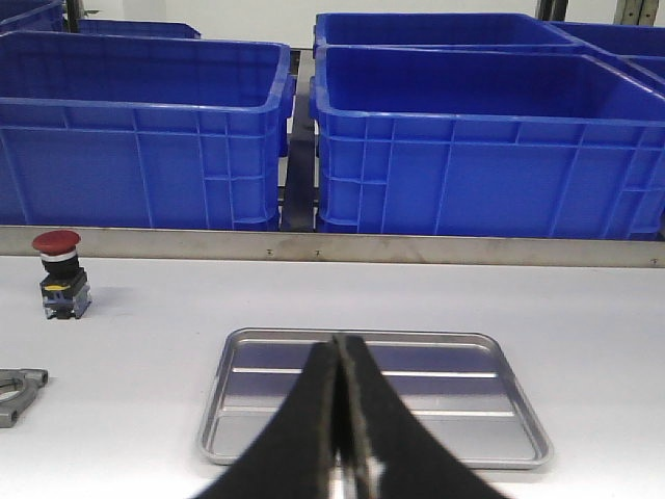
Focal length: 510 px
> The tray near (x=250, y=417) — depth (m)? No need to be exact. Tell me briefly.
Looking through the camera, the tray near (x=250, y=417) is about 0.37 metres away.
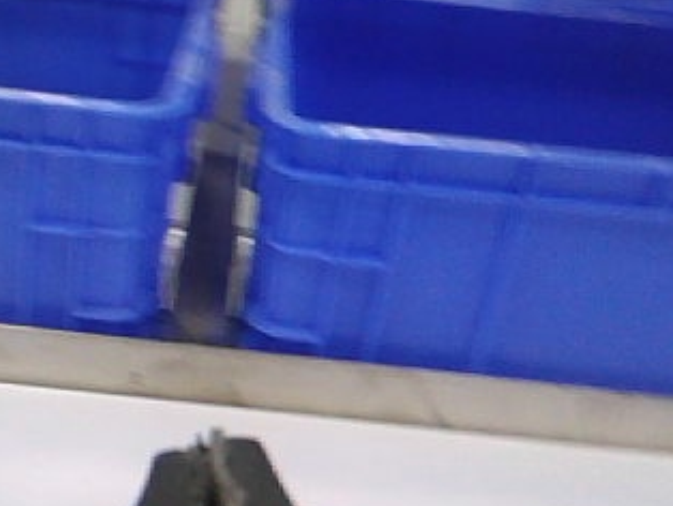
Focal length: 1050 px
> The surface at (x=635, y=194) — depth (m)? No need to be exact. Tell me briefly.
Looking through the camera, the surface at (x=635, y=194) is about 0.58 metres away.
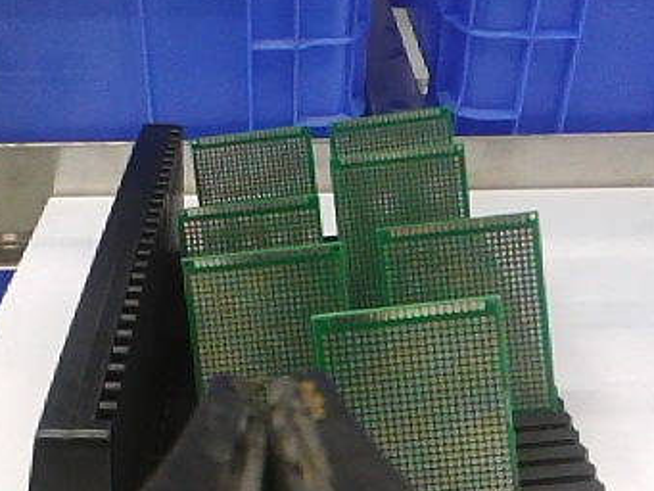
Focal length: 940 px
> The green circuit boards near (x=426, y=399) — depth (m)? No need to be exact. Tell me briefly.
Looking through the camera, the green circuit boards near (x=426, y=399) is about 0.31 metres away.
